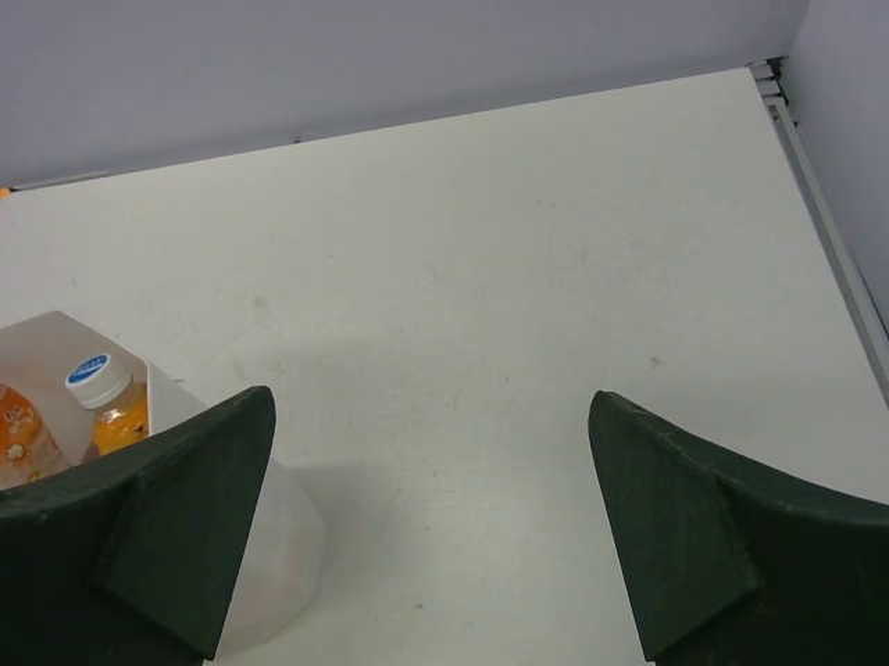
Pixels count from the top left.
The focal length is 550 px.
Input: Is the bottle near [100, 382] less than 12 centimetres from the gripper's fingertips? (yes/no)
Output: No.
